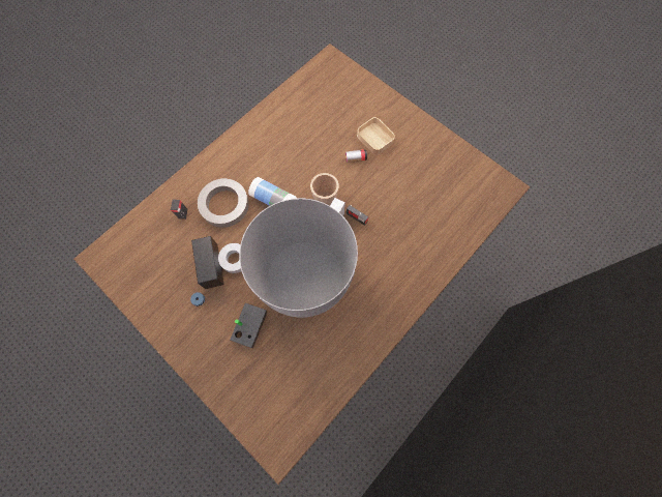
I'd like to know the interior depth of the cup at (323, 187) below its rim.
around 2.7 inches

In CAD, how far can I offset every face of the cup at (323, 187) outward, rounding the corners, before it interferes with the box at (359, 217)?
around 1.3 inches

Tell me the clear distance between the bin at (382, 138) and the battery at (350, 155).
around 0.6 inches

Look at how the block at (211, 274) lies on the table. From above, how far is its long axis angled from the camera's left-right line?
around 76°

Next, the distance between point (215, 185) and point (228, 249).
around 6.3 inches

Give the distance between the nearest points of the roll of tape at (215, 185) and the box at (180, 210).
around 1.2 inches

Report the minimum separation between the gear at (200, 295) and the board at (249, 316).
around 3.5 inches

